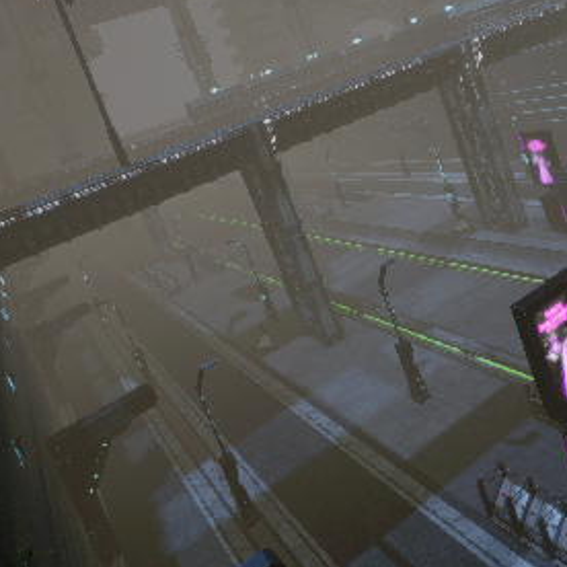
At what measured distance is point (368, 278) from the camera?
1771 inches

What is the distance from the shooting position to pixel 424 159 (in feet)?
224

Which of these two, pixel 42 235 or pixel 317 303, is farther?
pixel 317 303

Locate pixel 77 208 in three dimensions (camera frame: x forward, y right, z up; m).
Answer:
(28.77, -8.39, 3.37)

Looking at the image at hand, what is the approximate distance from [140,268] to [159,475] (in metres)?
36.8

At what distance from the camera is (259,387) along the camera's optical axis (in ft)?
112

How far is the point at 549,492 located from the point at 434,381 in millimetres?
8343

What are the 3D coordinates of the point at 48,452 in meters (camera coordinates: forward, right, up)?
(24.29, -7.33, -5.08)

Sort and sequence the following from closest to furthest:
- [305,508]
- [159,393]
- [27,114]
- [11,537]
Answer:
[11,537], [305,508], [159,393], [27,114]

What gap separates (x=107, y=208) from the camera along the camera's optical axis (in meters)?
29.2

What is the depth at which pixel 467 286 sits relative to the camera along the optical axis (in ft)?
123

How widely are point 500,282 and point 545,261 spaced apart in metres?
2.75

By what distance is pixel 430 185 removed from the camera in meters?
56.8

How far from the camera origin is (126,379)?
42.5 meters

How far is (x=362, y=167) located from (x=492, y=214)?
37367 mm

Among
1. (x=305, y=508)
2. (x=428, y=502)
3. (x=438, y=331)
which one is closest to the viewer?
(x=428, y=502)

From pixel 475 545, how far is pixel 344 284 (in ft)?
89.7

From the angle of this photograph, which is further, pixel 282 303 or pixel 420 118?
pixel 420 118

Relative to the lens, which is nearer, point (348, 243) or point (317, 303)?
point (317, 303)

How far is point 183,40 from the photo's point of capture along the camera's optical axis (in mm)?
73217

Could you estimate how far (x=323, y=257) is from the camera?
53294 mm

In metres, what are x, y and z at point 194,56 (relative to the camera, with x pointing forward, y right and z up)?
(73.95, -10.19, 26.20)

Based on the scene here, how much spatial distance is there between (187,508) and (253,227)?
48231 millimetres
